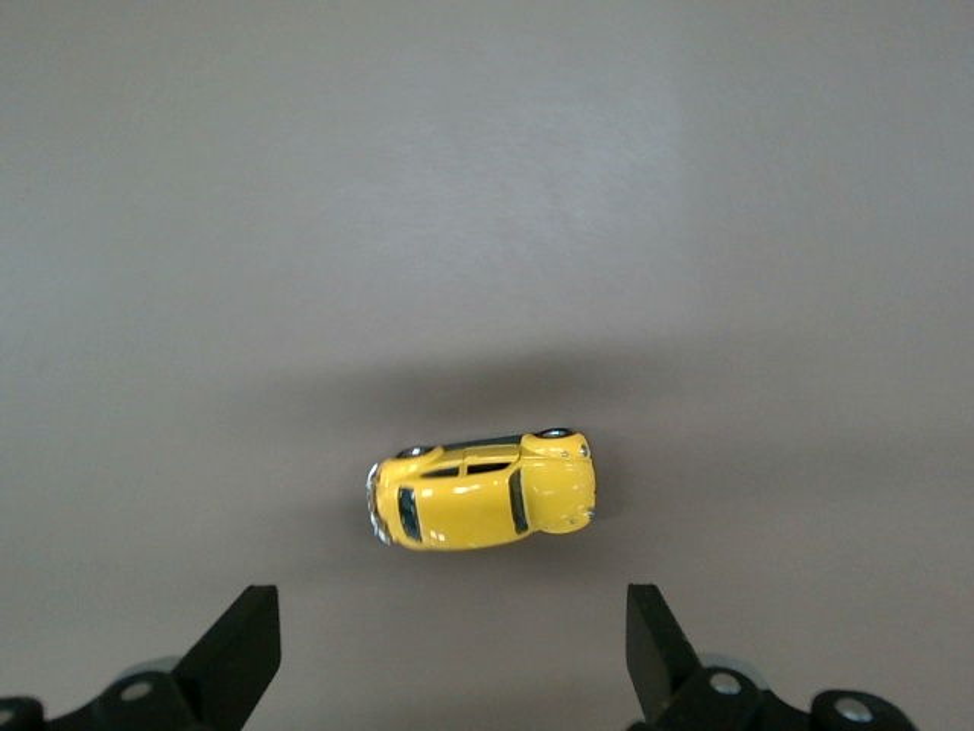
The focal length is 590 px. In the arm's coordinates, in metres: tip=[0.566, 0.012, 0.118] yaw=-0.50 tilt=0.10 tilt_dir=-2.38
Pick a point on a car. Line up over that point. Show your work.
Car: at (480, 489)
Where the gripper would land: (476, 462)
Gap right in the picture ≈ 0.001 m
Gap up in the picture ≈ -0.008 m
Picture right, in the arm's axes = (cos(yaw), sin(yaw)) = (cos(-0.50), sin(-0.50)) = (0.878, -0.479)
Picture up, in the arm's axes = (-sin(yaw), cos(yaw)) = (0.479, 0.878)
Move = gap right · picture right + gap up · picture up = 0.001 · (0.878, -0.479) + (-0.008) · (0.479, 0.878) = (-0.003, -0.008) m
New position = tip + move = (0.566, 0.012) + (-0.003, -0.008) = (0.563, 0.004) m
Distance to move = √((-0.003)² + (-0.008)²) = 0.009 m
Already lined up (within 0.02 m)? 0.009 < 0.02, so yes
